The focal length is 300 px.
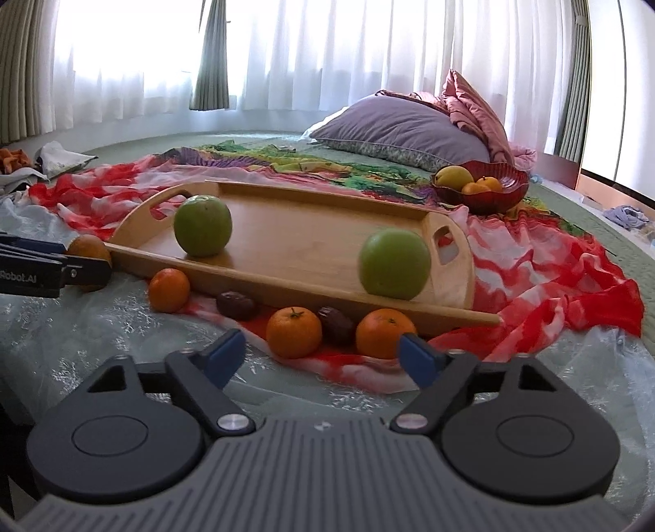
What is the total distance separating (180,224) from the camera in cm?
25.5

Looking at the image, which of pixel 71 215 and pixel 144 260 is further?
pixel 71 215

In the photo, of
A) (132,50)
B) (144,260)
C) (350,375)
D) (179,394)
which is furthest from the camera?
(132,50)

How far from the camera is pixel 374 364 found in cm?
17.1

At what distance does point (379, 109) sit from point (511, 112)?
94.3 cm

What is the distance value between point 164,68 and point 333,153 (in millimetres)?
1173

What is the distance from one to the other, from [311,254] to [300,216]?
105mm

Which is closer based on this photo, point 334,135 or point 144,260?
point 144,260

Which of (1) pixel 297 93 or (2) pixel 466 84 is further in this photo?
(1) pixel 297 93

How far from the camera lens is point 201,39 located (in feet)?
4.50

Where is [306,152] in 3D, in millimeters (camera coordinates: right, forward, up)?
(-60, 976, 359)

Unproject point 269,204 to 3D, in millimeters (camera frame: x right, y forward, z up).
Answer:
(-75, 418, 78)

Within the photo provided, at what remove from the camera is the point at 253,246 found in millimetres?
305

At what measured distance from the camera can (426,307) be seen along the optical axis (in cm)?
20.3

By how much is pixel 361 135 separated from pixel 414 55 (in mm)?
844

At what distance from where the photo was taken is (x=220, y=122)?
1800 mm

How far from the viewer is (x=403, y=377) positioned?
0.16 m

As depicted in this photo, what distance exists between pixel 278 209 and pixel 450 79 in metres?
1.11

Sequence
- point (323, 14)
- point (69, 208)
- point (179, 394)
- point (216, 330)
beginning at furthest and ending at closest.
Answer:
point (323, 14) → point (69, 208) → point (216, 330) → point (179, 394)

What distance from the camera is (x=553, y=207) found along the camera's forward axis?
2.185ft

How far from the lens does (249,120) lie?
1.77 meters

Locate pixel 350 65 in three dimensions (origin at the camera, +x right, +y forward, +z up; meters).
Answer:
(0.150, 1.482, 1.113)

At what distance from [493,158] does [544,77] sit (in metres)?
1.01
